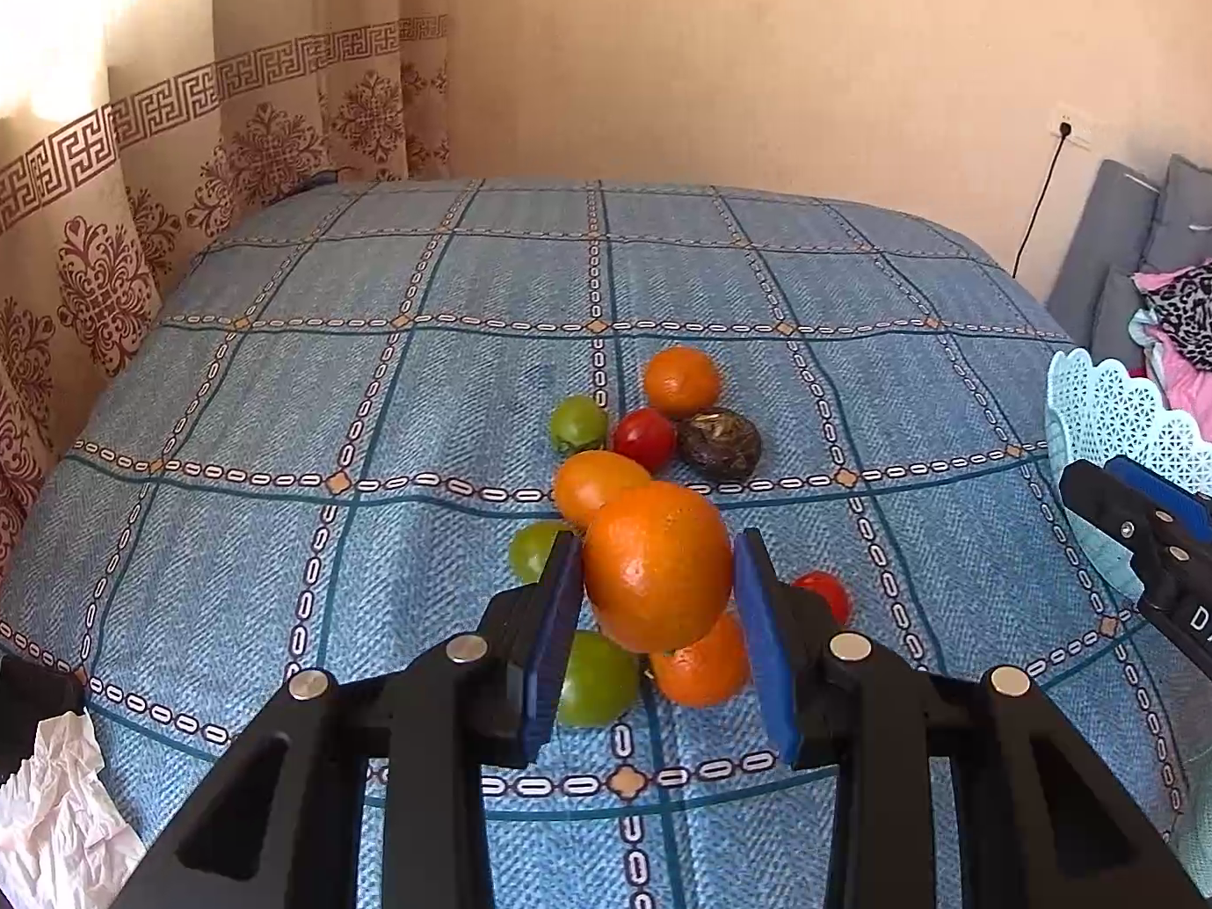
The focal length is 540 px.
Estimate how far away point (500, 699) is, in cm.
6.8
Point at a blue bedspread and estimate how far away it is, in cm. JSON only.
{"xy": [311, 389], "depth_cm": 26.6}
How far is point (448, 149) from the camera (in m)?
1.045
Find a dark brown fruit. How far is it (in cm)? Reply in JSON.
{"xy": [720, 444], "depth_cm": 25.1}
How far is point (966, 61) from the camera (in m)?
0.918
